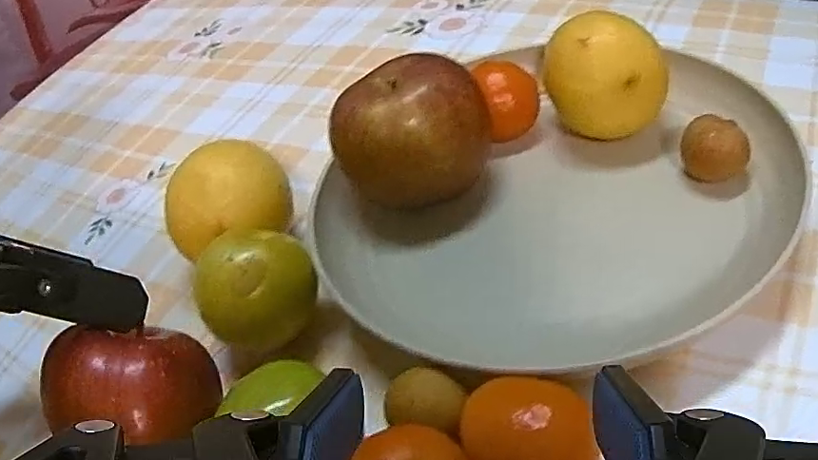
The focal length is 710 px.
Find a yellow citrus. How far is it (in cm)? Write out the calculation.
Location: (602, 73)
Endpoints: (578, 13), (632, 136)
Apparent size = sqrt((632 - 578)^2 + (136 - 13)^2) = 134 px
True size ≈ 5.7 cm
Depth = focal length * true size / apparent size = 710 * 5.7 / 134 = 30.2 cm
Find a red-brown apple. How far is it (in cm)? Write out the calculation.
Location: (409, 130)
Endpoints: (342, 169), (483, 99)
Apparent size = sqrt((483 - 342)^2 + (169 - 99)^2) = 157 px
True size ≈ 6.3 cm
Depth = focal length * true size / apparent size = 710 * 6.3 / 157 = 28.5 cm
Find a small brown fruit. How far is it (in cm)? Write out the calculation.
Location: (713, 146)
Endpoints: (715, 115), (715, 183)
Apparent size = 183 - 115 = 68 px
True size ≈ 2.7 cm
Depth = focal length * true size / apparent size = 710 * 2.7 / 68 = 28.2 cm
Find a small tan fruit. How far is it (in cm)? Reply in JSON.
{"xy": [424, 397], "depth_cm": 20.9}
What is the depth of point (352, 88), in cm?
28.6
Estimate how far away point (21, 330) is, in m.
0.30
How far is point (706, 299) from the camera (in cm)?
23.6
